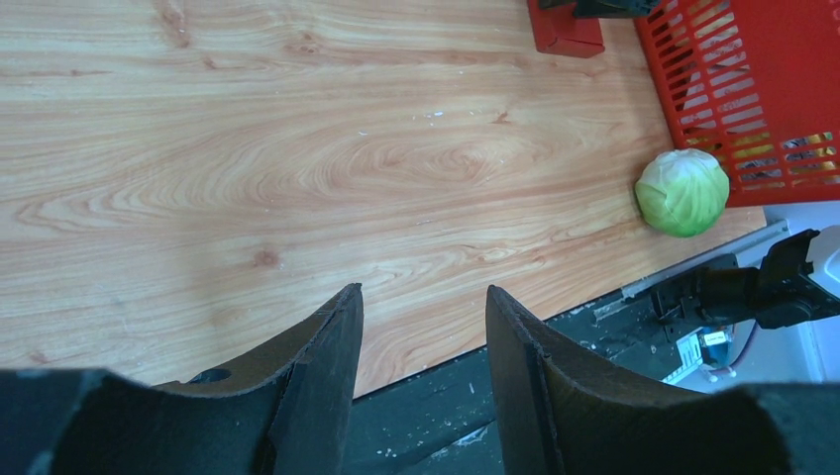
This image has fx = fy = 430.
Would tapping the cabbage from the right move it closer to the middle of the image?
yes
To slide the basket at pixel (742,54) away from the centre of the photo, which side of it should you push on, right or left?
left
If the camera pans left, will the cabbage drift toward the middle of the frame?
no
